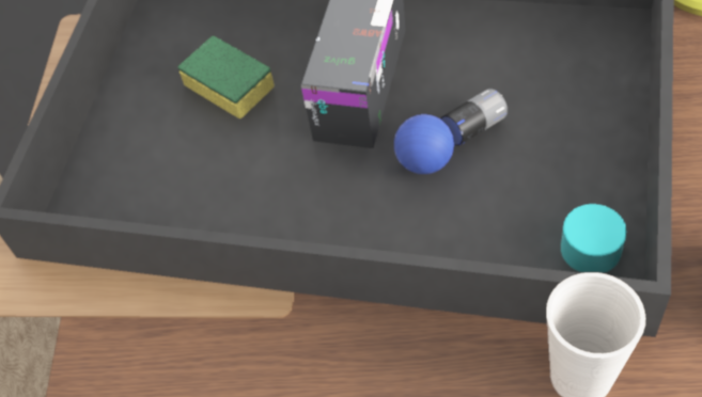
The box at 355,57 is how far from the camera, in cm? -> The depth is 92.1 cm.
For this image, determine the depth of the sponge at 227,76. Measure in cm. -> Depth: 100.2 cm.
Which sits further from the lens, the cup at 591,328 or point 519,189? -> The farther one is point 519,189.
How far away does point 278,301 sit from the point where this was shot, in cm? -> It's about 88.1 cm away.
Estimate depth: the battery at 474,115. Measure in cm. -> Looks like 93.2 cm.
How far away from the viewer does point 619,86 sit, in cm? -> Around 98.1 cm.
Estimate the distance between the camera and point 520,200. Measure in cm. -> About 91.5 cm from the camera.
